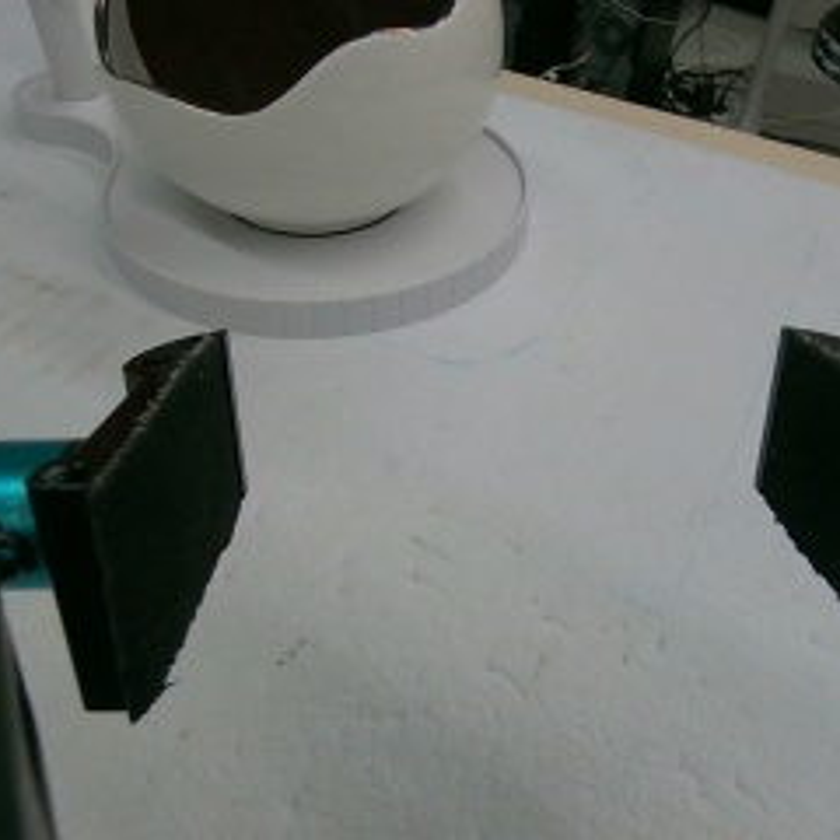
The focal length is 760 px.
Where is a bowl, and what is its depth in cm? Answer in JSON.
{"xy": [309, 138], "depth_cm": 22.0}
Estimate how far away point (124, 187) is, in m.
0.292
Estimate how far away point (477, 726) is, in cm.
16.3
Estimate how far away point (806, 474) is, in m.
0.101
